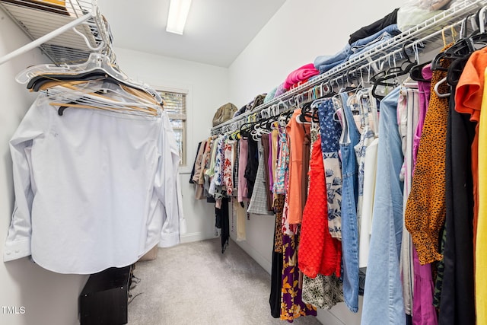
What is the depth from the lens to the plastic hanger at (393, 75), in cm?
83.5
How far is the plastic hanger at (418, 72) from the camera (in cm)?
63.4
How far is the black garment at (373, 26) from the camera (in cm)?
106.0
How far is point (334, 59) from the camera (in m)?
1.230
